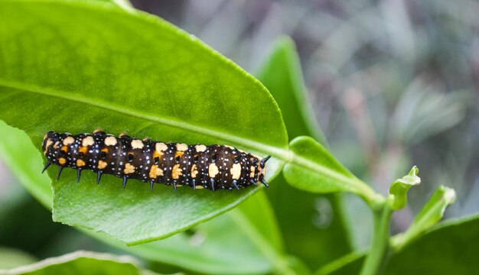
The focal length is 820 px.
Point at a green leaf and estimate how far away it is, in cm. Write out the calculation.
Pixel: (289, 202)
Edge pixels: (278, 39), (317, 266)
Size in the image = √((317 − 278)² + (266 − 39)²) = 230 px
Actual size ≈ 4.6 cm
Distance = focal length × actual size ÷ size in the image = 820 × 4.6 ÷ 230 = 16.4 cm
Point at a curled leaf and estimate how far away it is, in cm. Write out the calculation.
Pixel: (427, 216)
Edge pixels: (395, 248), (452, 189)
Size in the image = √((452 − 395)² + (248 − 189)²) = 82 px
Actual size ≈ 1.1 cm
Distance = focal length × actual size ÷ size in the image = 820 × 1.1 ÷ 82 = 11.0 cm
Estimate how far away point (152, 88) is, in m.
0.109
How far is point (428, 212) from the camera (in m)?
0.113
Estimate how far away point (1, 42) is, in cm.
10.0
